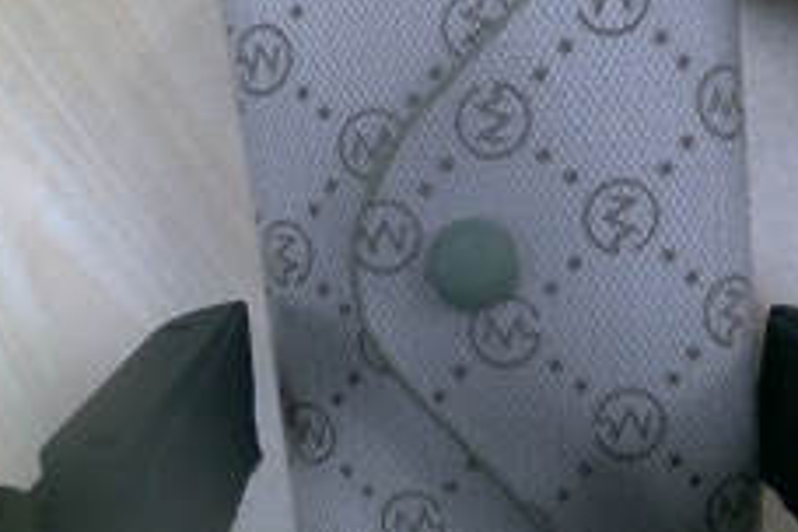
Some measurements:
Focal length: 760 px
Prompt: In the real world, how wide is the snap? Tell me briefly.
Response: About 1.0 centimetres.

Prompt: how far away is the snap near (x=467, y=267) from the key pouch near (x=519, y=306)
Tell me briefly.
Response: Best guess: 0.8 centimetres.

